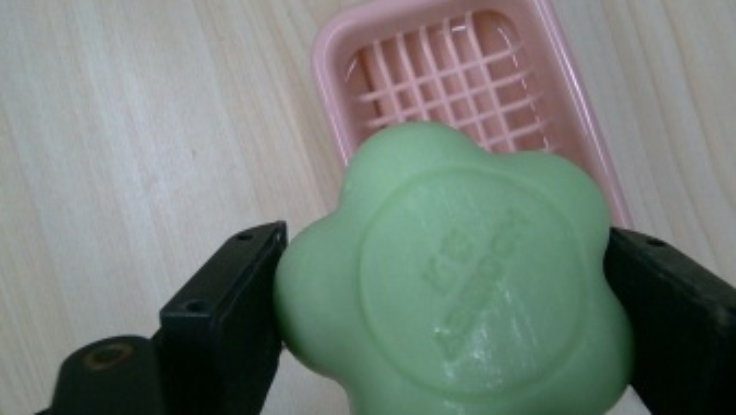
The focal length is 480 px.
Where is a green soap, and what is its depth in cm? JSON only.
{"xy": [448, 309], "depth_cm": 7.2}
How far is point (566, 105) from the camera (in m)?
0.157
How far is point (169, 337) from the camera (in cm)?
6.5
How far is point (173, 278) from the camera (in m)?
0.182
